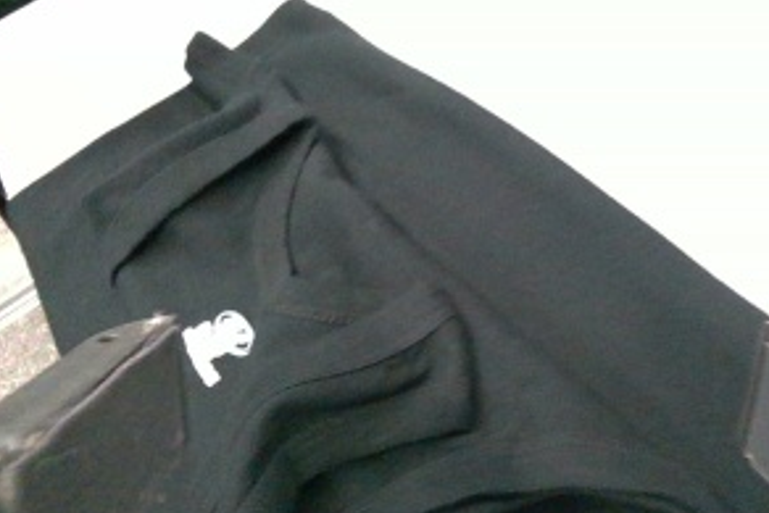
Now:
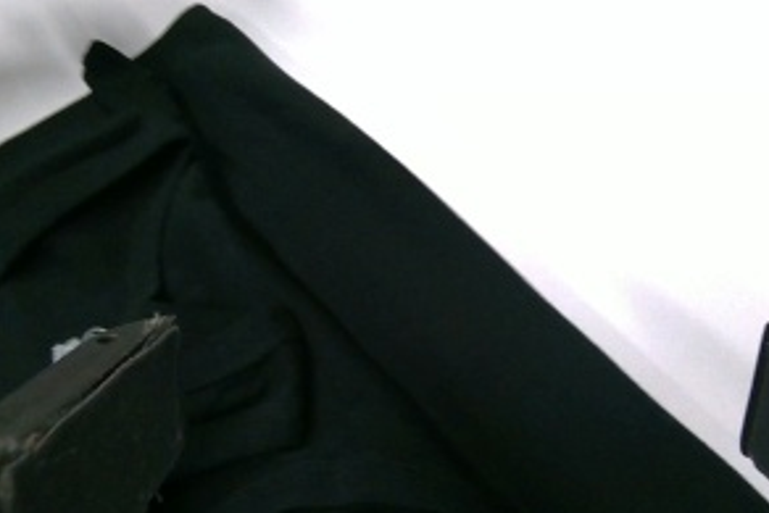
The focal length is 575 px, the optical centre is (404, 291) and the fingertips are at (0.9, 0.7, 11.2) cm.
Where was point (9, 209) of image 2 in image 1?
[130, 192]
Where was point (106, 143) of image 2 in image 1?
[228, 125]
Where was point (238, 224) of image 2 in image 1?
[371, 205]
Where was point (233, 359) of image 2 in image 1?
[393, 337]
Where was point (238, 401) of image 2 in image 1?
[403, 380]
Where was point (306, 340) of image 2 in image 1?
[464, 319]
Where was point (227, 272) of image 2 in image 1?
[367, 252]
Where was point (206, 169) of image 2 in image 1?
[331, 151]
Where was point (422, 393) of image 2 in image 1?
[597, 373]
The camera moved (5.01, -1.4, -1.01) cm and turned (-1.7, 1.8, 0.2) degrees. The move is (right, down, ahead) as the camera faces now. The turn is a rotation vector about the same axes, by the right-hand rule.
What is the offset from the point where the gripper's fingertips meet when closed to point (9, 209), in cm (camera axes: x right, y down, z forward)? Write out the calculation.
Match in image 1: (130, 192)
Lens distortion: small
Without the rotation = (130, 192) rotated by (1.7, -1.8, -0.2) degrees = (105, 174)
Parallax in x = 105 - 9 = 96 px
Pixels from centre = 105 - 404 = -299 px
Depth = (focal length * move right - pixels from centre * move ahead) / parallax = (575 * 5.01 - (-299) * (-1.01)) / 96 = (2880.75 - 301.99) / 96 = 2578.76 / 96 = 26.9 cm
Right of the camera: about -18.7 cm
Down from the camera: about -3.9 cm
From the fingertips = (right, down, depth) - fingertips = (-18.7, -3.9, 26.9) - (0.9, 0.7, 11.2) = (-19.6, -4.6, 15.7) cm
Would the fingertips close on that exact spot? no
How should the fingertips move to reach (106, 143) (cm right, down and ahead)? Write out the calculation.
Match in image 1: (228, 125)
Lens distortion: small
Without the rotation = (228, 125) rotated by (1.7, -1.8, -0.2) degrees = (206, 105)
Parallax in x = 206 - 106 = 100 px
Pixels from centre = 206 - 404 = -198 px
Depth = (focal length * move right - pixels from centre * move ahead) / parallax = (575 * 5.01 - (-198) * (-1.01)) / 100 = (2880.75 - 199.98) / 100 = 2680.77 / 100 = 26.8 cm
Right of the camera: about -14.0 cm
Down from the camera: about -7.0 cm
From the fingertips = (right, down, depth) - fingertips = (-14.0, -7.0, 26.8) - (0.9, 0.7, 11.2) = (-14.9, -7.7, 15.6) cm
Would the fingertips close on that exact spot? no
